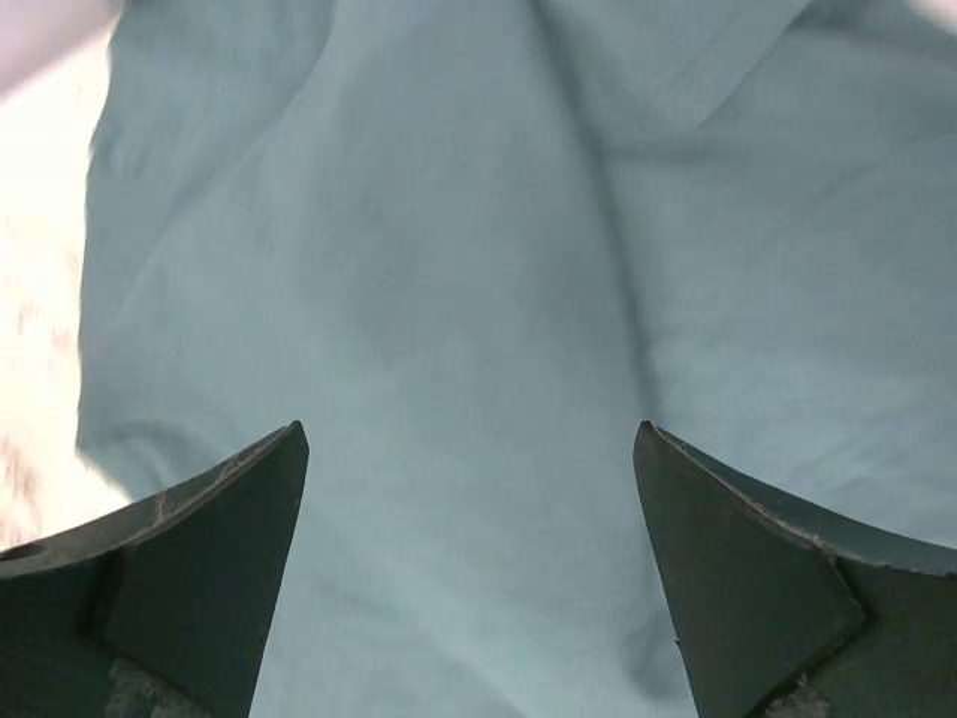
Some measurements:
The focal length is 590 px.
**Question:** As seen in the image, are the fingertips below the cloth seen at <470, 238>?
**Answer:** Yes

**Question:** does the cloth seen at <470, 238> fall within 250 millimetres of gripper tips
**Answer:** Yes

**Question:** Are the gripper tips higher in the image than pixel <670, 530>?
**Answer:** Yes

